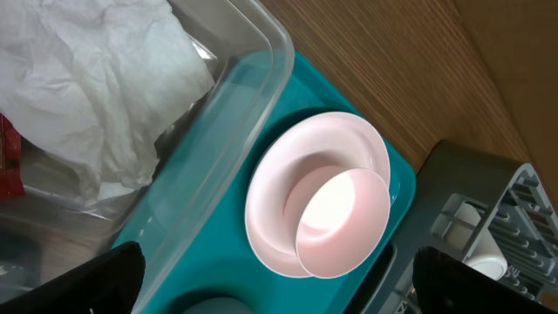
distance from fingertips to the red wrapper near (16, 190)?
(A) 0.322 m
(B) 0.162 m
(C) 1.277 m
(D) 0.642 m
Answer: (B)
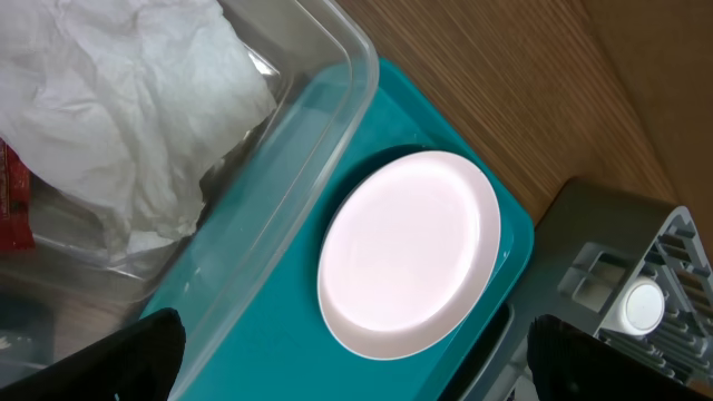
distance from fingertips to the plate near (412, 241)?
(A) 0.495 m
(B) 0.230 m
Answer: (B)
